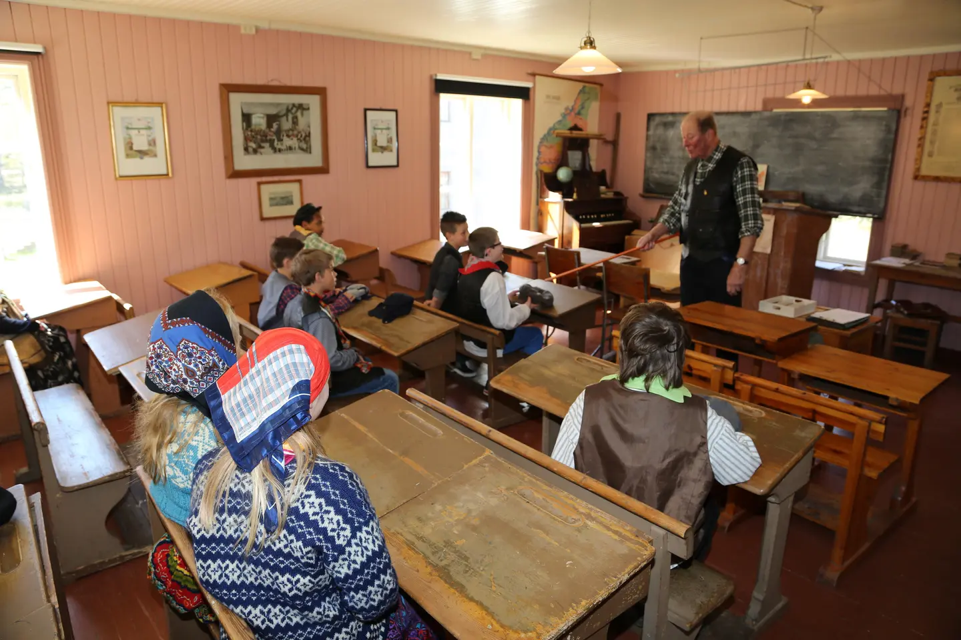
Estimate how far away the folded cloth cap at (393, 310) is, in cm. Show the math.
Edge pixels: (368, 313), (413, 298)
True span ≈ 26.8 cm
Apparent span = √((413 − 368)² + (313 − 298)²) = 47 px
Focal length ≈ 650 px
Depth = focal length × true span ÷ apparent span = 650 × 26.8 ÷ 47 = 370.6 cm
